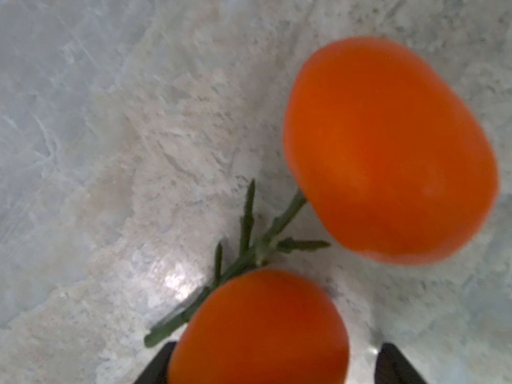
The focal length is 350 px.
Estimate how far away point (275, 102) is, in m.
0.096
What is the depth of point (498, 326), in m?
0.099
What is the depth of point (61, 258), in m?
0.113
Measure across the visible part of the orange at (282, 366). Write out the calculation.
True size ≈ 4.0 cm
Edge pixels: (169, 366), (348, 366)
Size in the image = 348 − 169 = 179 px
